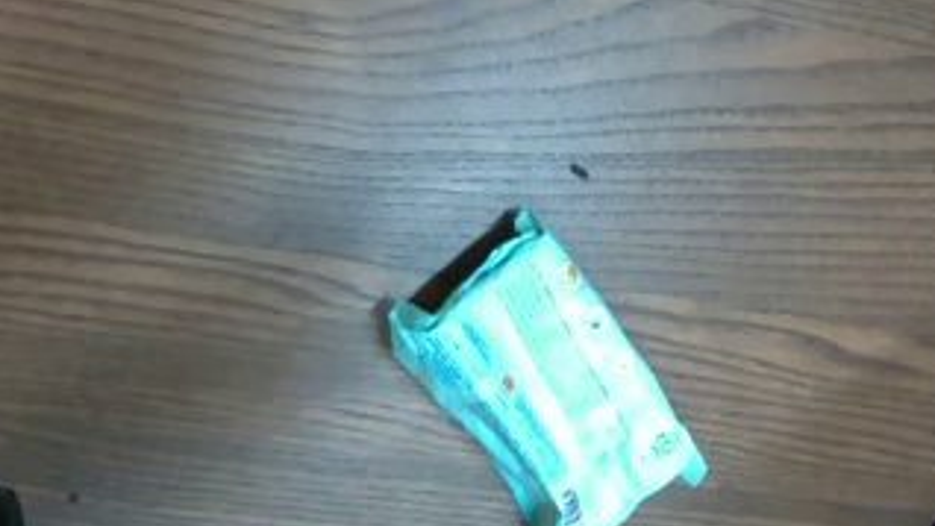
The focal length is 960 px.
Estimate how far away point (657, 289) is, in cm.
37.9
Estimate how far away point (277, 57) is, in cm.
35.1
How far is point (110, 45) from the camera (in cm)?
34.0
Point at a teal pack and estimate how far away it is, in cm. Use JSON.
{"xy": [524, 359], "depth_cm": 33.8}
